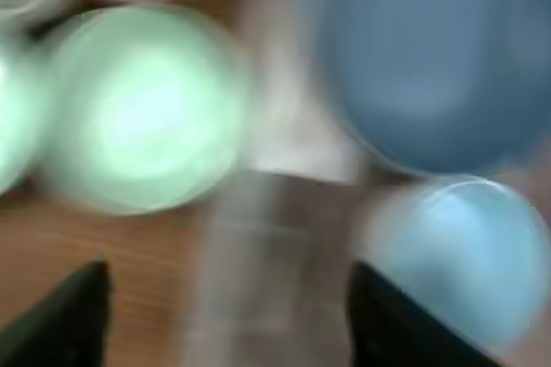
If only the right half of the picture were kept, would the dark blue bowl seen at <458, 20> be cropped out?
No
From the middle of the image, which direction, right or left, should a sideways sweep go so that it meets the dark blue bowl seen at <458, 20> on its way to the border?
Right
